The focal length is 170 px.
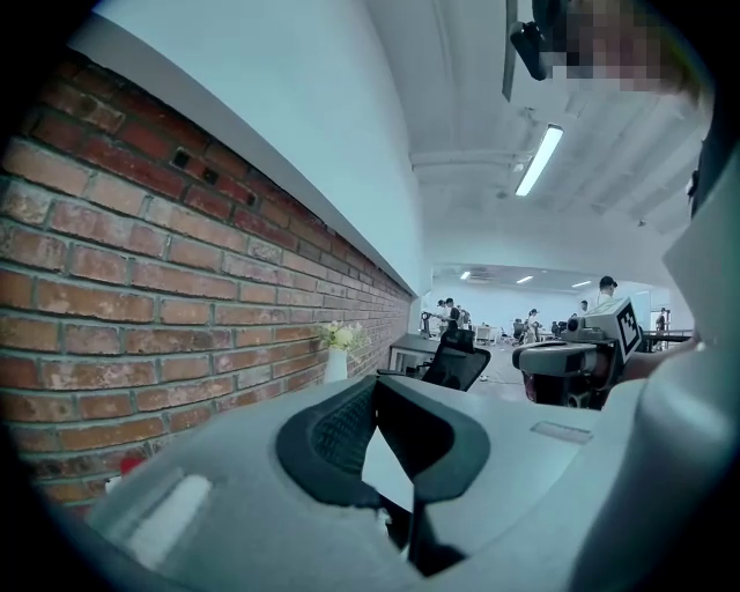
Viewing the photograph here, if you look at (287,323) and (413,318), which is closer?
(287,323)

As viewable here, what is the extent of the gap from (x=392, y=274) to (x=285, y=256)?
1019 mm

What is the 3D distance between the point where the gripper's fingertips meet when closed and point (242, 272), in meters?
0.43

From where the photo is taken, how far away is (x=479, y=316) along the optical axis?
16.248 ft

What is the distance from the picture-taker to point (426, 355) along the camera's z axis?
1.73 m

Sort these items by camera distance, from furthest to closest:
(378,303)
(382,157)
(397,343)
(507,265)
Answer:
(507,265) > (397,343) > (378,303) > (382,157)

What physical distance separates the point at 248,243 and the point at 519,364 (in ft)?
1.86

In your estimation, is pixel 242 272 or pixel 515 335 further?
pixel 515 335

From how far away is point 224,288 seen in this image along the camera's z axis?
333 mm

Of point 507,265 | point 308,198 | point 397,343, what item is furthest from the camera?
point 507,265

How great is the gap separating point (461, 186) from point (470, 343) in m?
2.40

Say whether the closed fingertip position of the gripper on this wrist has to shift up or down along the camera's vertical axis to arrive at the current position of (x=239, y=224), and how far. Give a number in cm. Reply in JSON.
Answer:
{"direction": "up", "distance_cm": 21.8}

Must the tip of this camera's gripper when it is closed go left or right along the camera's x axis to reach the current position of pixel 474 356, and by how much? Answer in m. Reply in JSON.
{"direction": "right", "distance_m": 0.752}

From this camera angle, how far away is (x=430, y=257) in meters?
3.09

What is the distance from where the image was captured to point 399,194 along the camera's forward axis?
4.061ft

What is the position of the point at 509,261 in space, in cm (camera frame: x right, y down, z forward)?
(247.5, -54.6, 264.4)

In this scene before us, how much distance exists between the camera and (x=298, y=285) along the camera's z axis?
1.871ft

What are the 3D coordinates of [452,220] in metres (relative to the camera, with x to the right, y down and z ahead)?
(1.511, -1.347, 2.957)

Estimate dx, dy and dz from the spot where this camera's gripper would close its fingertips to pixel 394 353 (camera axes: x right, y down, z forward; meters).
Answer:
(0.250, 0.632, 1.770)

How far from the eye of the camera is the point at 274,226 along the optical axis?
45.1 centimetres

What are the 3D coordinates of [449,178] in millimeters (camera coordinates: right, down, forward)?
(1126, -1656, 2155)

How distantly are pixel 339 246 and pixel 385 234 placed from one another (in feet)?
1.05

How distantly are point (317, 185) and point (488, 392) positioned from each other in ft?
10.39

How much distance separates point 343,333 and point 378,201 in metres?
0.66

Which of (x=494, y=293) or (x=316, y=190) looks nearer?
(x=316, y=190)

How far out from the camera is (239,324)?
37.2cm

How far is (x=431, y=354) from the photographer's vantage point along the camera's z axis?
1.69 meters
